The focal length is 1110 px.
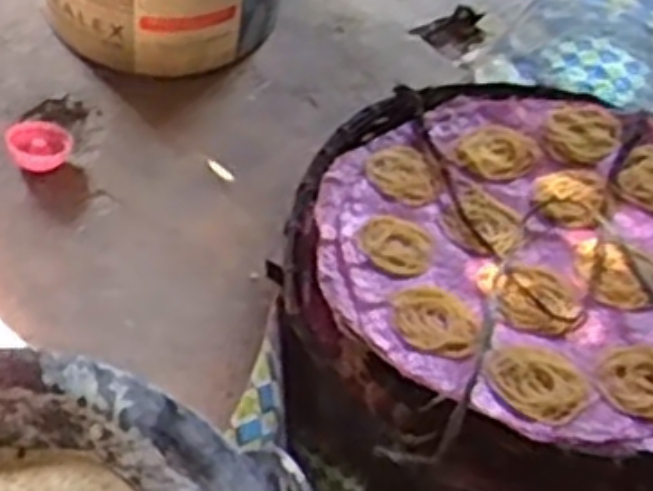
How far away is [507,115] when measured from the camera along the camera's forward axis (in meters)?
1.05

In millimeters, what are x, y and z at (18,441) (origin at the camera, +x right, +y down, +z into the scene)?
(-214, 137, 772)

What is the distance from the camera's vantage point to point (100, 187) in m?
1.04

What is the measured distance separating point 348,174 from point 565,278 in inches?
7.75

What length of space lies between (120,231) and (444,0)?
0.50 meters

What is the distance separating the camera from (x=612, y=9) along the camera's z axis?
1298mm

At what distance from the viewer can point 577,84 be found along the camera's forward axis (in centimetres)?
122.8

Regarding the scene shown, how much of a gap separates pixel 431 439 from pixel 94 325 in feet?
1.00

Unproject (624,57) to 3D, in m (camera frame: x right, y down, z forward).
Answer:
(0.323, -0.207, 1.256)

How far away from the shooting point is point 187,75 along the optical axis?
113.0cm

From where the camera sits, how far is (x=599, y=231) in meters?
0.97

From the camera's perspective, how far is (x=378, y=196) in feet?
3.21

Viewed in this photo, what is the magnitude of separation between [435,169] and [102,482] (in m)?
0.41

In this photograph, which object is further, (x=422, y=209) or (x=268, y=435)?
(x=422, y=209)

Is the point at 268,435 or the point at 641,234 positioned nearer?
the point at 268,435

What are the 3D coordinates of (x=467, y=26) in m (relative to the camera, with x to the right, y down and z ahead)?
(0.158, -0.246, 1.265)

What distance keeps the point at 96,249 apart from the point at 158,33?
0.23 meters

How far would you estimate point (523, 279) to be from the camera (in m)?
0.94

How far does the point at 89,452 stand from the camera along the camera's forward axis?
772 mm

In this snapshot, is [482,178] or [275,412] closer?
[275,412]

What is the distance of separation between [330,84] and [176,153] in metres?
0.20
